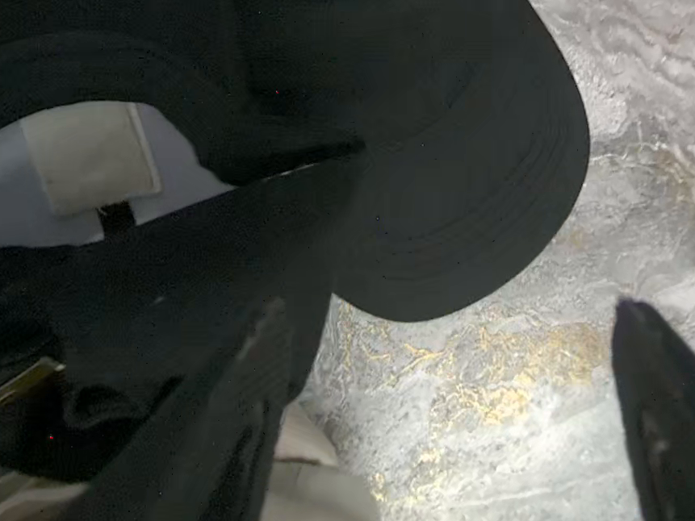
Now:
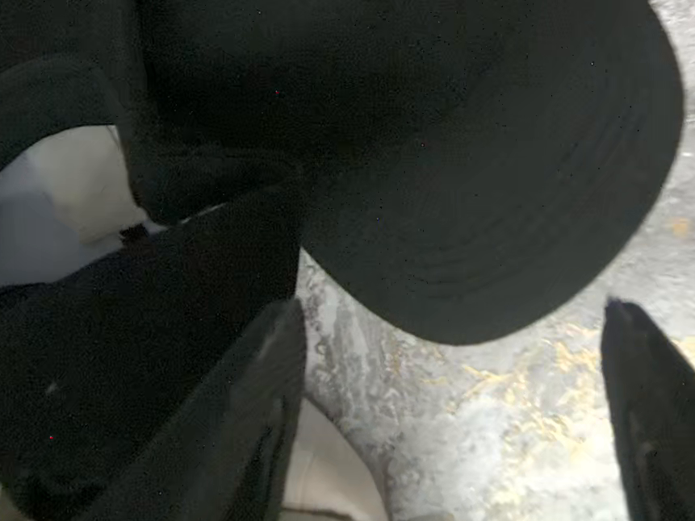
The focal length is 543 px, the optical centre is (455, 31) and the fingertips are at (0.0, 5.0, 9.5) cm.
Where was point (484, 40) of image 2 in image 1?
[458, 76]
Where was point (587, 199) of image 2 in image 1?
[518, 210]
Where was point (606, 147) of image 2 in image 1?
[535, 172]
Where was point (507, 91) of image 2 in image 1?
[468, 119]
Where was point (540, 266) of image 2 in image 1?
[479, 261]
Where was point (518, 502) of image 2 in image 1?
[439, 460]
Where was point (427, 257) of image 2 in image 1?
[394, 246]
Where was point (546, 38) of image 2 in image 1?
[498, 82]
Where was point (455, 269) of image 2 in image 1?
[415, 258]
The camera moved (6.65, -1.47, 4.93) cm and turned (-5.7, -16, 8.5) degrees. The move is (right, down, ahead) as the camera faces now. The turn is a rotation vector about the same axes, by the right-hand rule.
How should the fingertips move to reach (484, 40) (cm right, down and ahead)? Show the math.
In image 1: (458, 76)
Lens distortion: small
With the camera's turn undone = (458, 76) rotated by (5.7, 16, -8.5) degrees = (616, 10)
Disparity in x = 616 - 484 = 132 px
Pixels from centre = 616 - 455 = 161 px
Depth = (focal length * move right - pixels from centre * move ahead) / disparity = (543 * 6.65 - 161 * 4.93) / 132 = (3610.95 - 793.73) / 132 = 2817.22 / 132 = 21.3 cm
Right of the camera = (x - centre x) * depth / focal length = (484 - 455) * 21.3 / 543 = 1.1 cm
Down from the camera = (y - centre y) * depth / focal length = (40 - 31) * 21.3 / 543 = 0.4 cm
From the fingertips = (right, down, depth) - fingertips = (1.1, 0.4, 21.3) - (0.0, 5.0, 9.5) = (1.1, -4.6, 11.8) cm
Is that point where the fingertips would close? no
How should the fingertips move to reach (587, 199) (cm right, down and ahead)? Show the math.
In image 1: (518, 210)
Lens distortion: small
With the camera's turn undone = (518, 210) rotated by (5.7, 16, -8.5) degrees = (701, 140)
Disparity in x = 701 - 587 = 114 px
Pixels from centre = 701 - 455 = 246 px
Depth = (focal length * move right - pixels from centre * move ahead) / disparity = (543 * 6.65 - 246 * 4.93) / 114 = (3610.95 - 1212.78) / 114 = 2398.17 / 114 = 21.0 cm
Right of the camera: about 5.2 cm
Down from the camera: about 6.1 cm
From the fingertips = (right, down, depth) - fingertips = (5.2, 6.1, 21.0) - (0.0, 5.0, 9.5) = (5.2, 1.1, 11.5) cm
Is that point where the fingertips would close? no
